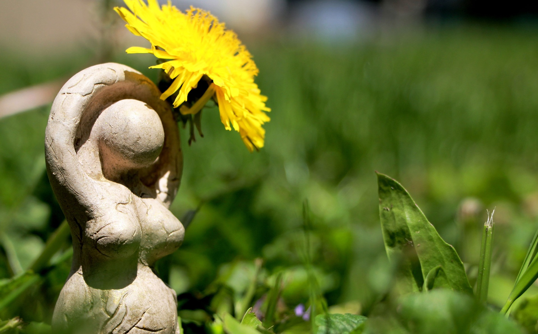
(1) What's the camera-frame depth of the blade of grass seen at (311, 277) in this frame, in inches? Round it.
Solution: 5
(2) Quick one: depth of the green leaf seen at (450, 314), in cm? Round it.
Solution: 11
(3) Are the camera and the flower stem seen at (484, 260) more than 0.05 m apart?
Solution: Yes
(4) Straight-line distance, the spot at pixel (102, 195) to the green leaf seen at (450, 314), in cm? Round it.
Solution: 7
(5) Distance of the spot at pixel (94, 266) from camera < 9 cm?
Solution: No
